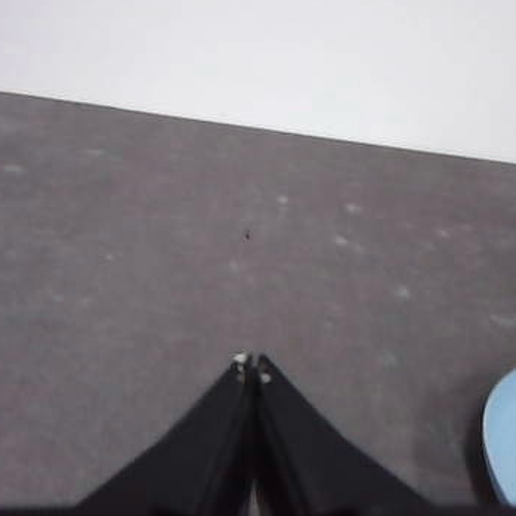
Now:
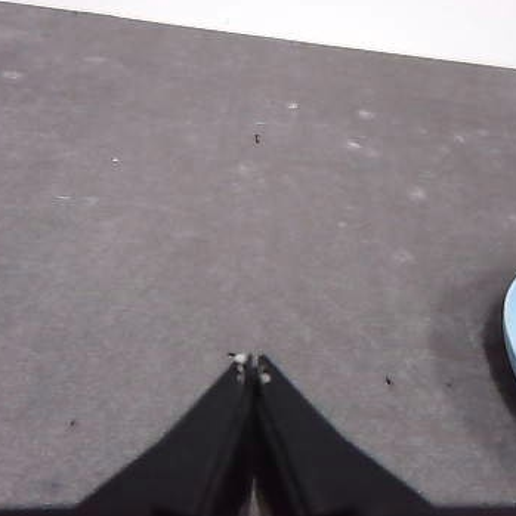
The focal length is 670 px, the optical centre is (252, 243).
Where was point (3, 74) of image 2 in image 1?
[5, 168]
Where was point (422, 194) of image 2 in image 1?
[406, 293]
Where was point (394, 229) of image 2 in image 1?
[378, 330]
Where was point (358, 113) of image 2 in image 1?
[346, 207]
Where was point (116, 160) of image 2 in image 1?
[110, 258]
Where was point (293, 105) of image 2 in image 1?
[283, 199]
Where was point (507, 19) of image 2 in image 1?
[489, 116]
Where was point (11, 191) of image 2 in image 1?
[6, 291]
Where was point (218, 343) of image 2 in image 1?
hidden
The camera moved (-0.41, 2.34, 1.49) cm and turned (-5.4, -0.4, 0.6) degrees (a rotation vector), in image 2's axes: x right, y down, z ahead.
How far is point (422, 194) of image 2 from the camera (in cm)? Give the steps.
Same point in image 1: (406, 293)
Lens distortion: small
With the camera's turn undone = (406, 293) rotated by (5.4, 0.4, -0.6) degrees = (411, 228)
Disparity in y = 228 − 194 = 34 px
Pixels from centre = 228 − 243 = -15 px
Depth = (focal length × move down − pixels from centre × move ahead) ÷ disparity = (670 × 2.34 − (-15) × 1.49) ÷ 34 = (1567.8 − (-22.35)) ÷ 34 = 1590.15 ÷ 34 = 46.8 cm
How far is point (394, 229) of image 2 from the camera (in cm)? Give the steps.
Same point in image 1: (378, 330)
Lens distortion: small
With the camera's turn undone = (378, 330) rotated by (5.4, 0.4, -0.6) degrees = (382, 265)
Disparity in y = 265 − 229 = 36 px
Pixels from centre = 265 − 243 = 22 px
Depth = (focal length × move down − pixels from centre × move ahead) ÷ disparity = (670 × 2.34 − 22 × 1.49) ÷ 36 = (1567.8 − 32.78) ÷ 36 = 1535.02 ÷ 36 = 42.6 cm
